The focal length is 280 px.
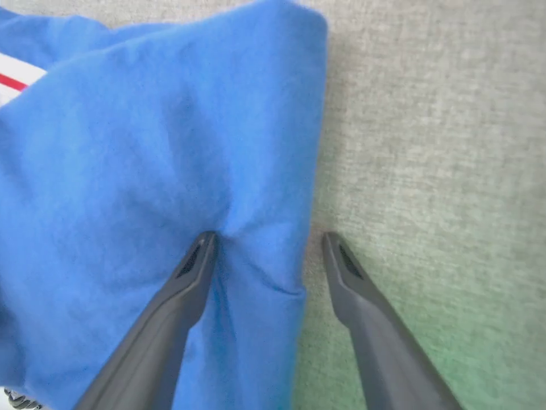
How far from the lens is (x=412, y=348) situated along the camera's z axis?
6.1cm

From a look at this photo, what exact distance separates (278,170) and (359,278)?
3.9 centimetres

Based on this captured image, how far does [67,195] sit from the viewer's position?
99 millimetres

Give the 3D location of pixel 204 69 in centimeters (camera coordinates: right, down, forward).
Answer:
(-2.1, -4.2, 8.7)

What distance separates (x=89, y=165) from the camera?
0.096 metres

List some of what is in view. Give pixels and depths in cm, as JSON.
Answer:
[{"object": "blue cloth", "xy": [124, 170], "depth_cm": 9.4}]

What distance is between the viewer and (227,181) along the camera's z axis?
95 mm

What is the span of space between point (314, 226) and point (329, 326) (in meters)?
0.035

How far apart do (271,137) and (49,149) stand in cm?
8.7

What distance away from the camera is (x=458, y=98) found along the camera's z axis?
0.083 m

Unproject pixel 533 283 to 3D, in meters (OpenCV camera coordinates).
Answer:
(0.074, 0.022, 0.077)

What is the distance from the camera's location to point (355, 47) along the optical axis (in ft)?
0.304

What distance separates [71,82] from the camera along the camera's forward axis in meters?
0.097

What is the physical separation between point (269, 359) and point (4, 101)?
16.0 cm

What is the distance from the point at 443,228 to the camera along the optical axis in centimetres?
8.4

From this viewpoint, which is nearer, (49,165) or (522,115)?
(522,115)

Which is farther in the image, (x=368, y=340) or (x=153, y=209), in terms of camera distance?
(x=153, y=209)
